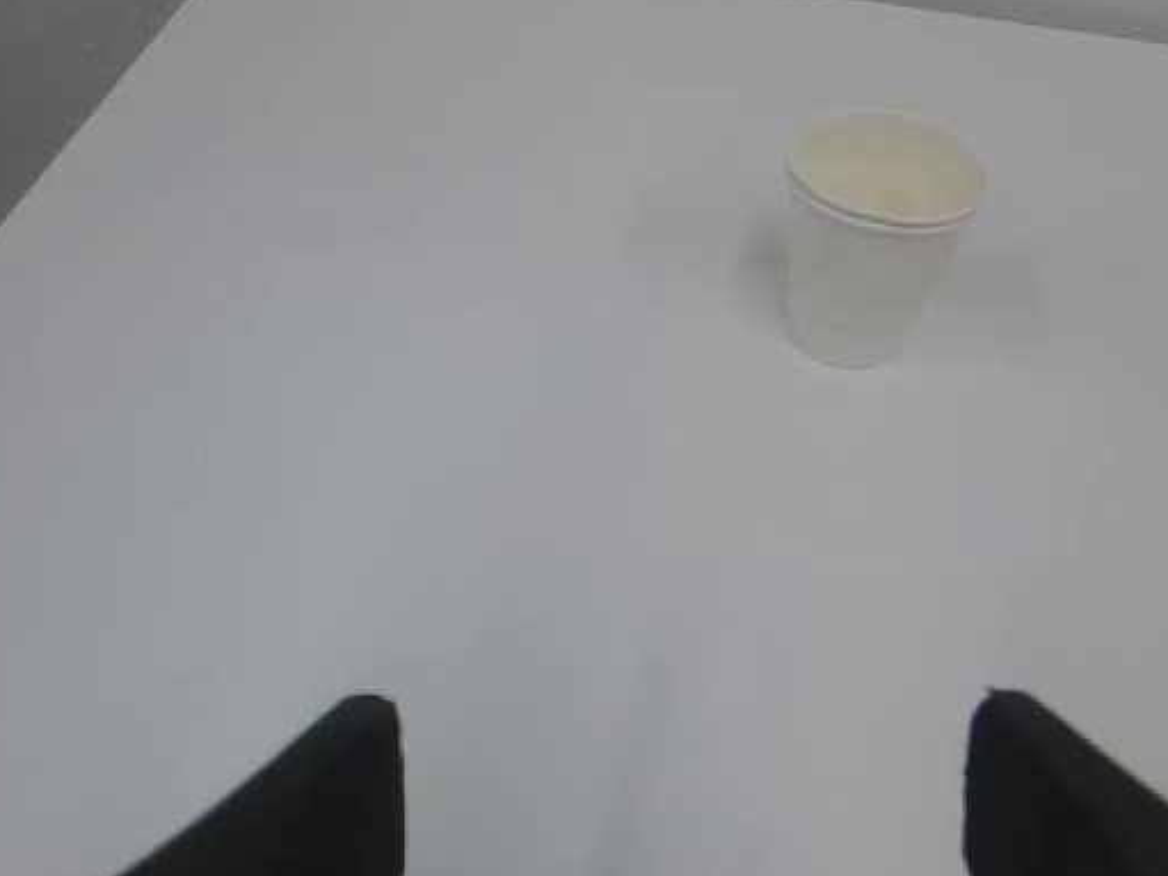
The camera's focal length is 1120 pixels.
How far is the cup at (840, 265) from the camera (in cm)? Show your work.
Real size ≈ 10.2 cm
Edge pixels: (801, 346), (913, 118)
Size in the image = √((913 - 801)² + (346 - 118)²) = 254 px
Distance from the camera = focal length × real size / size in the image = 1120 × 10.2 / 254 = 45.0 cm
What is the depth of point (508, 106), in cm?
58.9
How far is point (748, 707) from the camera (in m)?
0.383
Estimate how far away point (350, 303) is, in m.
0.492
